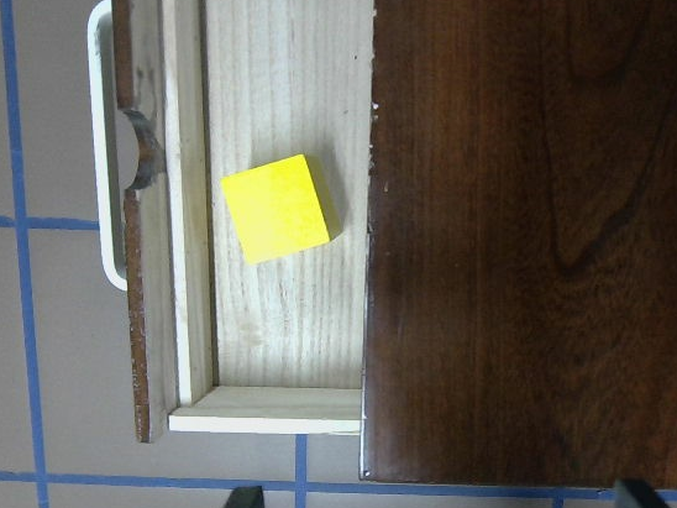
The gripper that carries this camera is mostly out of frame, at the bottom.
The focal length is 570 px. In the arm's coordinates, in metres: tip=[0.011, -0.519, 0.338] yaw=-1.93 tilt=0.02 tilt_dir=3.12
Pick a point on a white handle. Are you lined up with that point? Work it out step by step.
White handle: at (100, 22)
Going straight down, the gripper lands at: (415, 368)
Offset right in the image ≈ -0.169 m
Offset up in the image ≈ 0.186 m
Image right, in the arm's axes = (cos(yaw), sin(yaw)) = (cos(-1.93), sin(-1.93)) = (-0.352, -0.936)
Image up, in the arm's axes = (-sin(yaw), cos(yaw)) = (0.936, -0.352)
Move = offset right · image right + offset up · image up = -0.169 · (-0.352, -0.936) + 0.186 · (0.936, -0.352) = (0.234, 0.093) m
New position = tip + move = (0.011, -0.519) + (0.234, 0.093) = (0.245, -0.426) m
Length of the move = √(0.234² + 0.093²) = 0.252 m
Lined up (within 0.02 m)? 0.252 ≥ 0.02, so no
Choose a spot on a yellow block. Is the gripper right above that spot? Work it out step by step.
Yellow block: at (279, 202)
Going straight down, the gripper lands at: (415, 368)
Offset right in the image ≈ -0.072 m
Offset up in the image ≈ 0.085 m
Image right, in the arm's axes = (cos(yaw), sin(yaw)) = (cos(-1.93), sin(-1.93)) = (-0.352, -0.936)
Image up, in the arm's axes = (-sin(yaw), cos(yaw)) = (0.936, -0.352)
Move = offset right · image right + offset up · image up = -0.072 · (-0.352, -0.936) + 0.085 · (0.936, -0.352) = (0.105, 0.037) m
New position = tip + move = (0.011, -0.519) + (0.105, 0.037) = (0.116, -0.482) m
Length of the move = √(0.105² + 0.037²) = 0.111 m
Lined up (within 0.02 m)? 0.111 ≥ 0.02, so no
